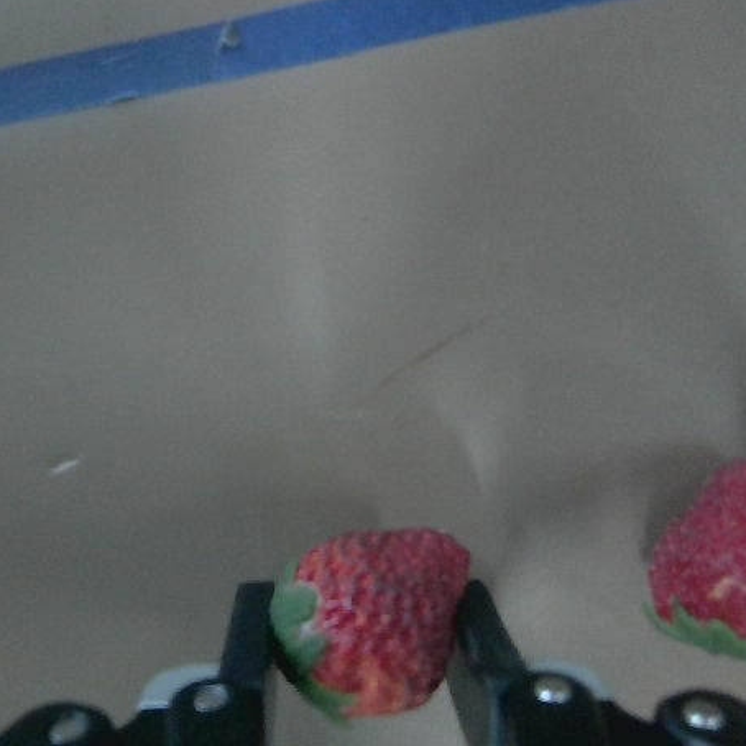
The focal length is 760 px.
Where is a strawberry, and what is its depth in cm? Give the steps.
Location: (362, 613)
Opposite edges: (367, 531), (376, 713)
Apparent span = √((376 - 367)² + (713 - 531)²) = 182 px
Actual span ≈ 3.1 cm
Distance = focal length · actual span / apparent span = 760 · 3.1 / 182 = 12.9 cm
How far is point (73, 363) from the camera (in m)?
0.153
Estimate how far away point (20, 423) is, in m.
0.157
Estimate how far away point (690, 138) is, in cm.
13.8
